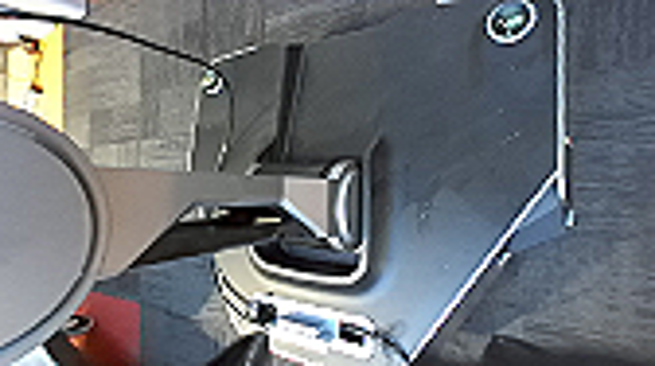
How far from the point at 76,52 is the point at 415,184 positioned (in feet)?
5.74

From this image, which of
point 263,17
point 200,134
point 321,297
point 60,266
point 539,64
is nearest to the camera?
point 60,266

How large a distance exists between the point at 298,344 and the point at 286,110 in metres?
0.40

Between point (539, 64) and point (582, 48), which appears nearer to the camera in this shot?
point (539, 64)

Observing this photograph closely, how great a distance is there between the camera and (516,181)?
1.359 ft

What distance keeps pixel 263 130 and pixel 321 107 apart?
0.12m

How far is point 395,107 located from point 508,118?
15.1 centimetres

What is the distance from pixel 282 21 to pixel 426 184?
729 millimetres

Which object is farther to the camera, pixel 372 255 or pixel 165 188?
pixel 372 255

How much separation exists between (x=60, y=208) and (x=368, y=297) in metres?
0.39

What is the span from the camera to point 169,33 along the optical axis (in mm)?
1229

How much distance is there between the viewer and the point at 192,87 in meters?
1.15

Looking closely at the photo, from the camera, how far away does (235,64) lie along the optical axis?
694mm

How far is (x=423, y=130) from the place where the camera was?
47.9 centimetres

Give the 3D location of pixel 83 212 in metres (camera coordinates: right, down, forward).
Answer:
(-0.136, 0.015, 0.198)

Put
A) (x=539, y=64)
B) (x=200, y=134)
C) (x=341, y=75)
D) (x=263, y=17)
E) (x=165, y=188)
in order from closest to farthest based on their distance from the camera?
(x=165, y=188) → (x=539, y=64) → (x=341, y=75) → (x=200, y=134) → (x=263, y=17)

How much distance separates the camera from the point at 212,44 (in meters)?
1.11

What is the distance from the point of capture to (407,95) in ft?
1.64

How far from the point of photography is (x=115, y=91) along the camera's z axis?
1384mm

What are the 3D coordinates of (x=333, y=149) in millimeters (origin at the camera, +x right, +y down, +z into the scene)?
(26, -62, 578)

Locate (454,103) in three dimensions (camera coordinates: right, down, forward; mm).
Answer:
(186, -113, 463)

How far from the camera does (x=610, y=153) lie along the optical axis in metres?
0.59

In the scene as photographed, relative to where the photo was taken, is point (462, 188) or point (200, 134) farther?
point (200, 134)
